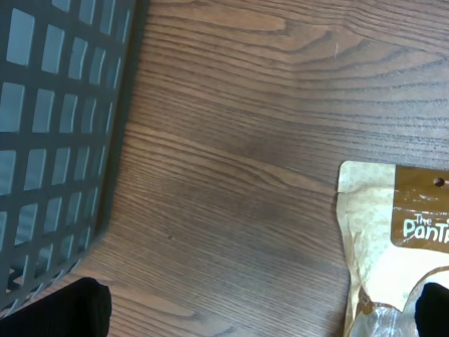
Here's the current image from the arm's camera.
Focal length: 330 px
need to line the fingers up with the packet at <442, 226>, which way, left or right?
Right.

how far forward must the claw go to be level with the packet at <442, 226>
Around 0.136 metres.

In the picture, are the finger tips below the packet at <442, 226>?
Yes.

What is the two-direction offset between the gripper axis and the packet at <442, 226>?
Right 0.139 metres, down 0.067 metres.

